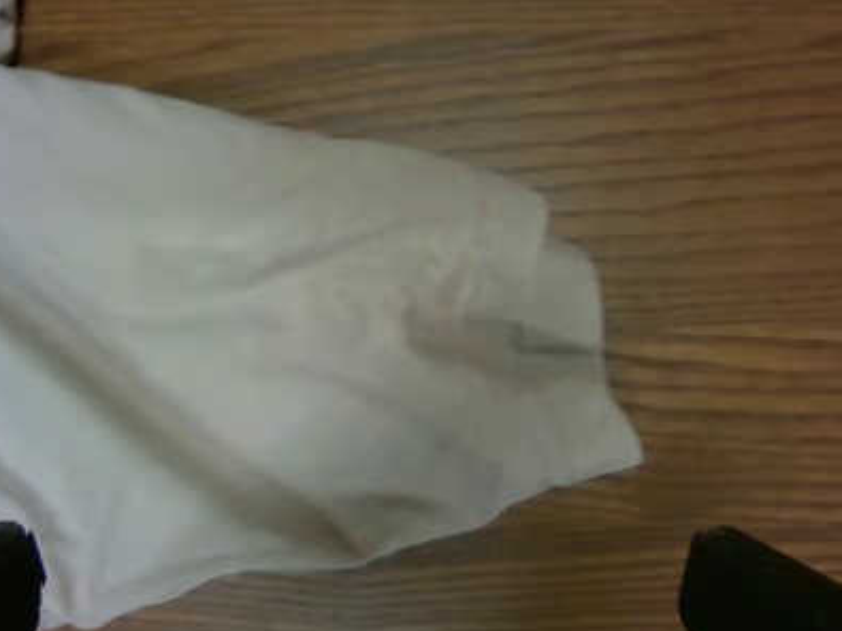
the cloth at [107, 314] offset from the jaw tips along pointing direction ... 17.6 cm.
